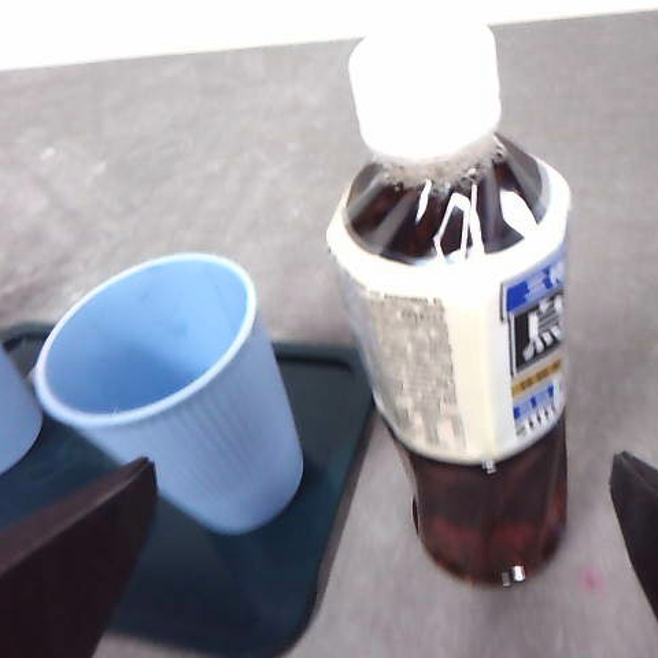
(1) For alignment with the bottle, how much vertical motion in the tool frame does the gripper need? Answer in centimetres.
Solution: Just 2.2 cm up.
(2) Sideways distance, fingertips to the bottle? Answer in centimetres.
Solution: About 1.8 cm to the right, I think.
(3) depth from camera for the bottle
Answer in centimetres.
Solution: Depth: 14.5 cm.
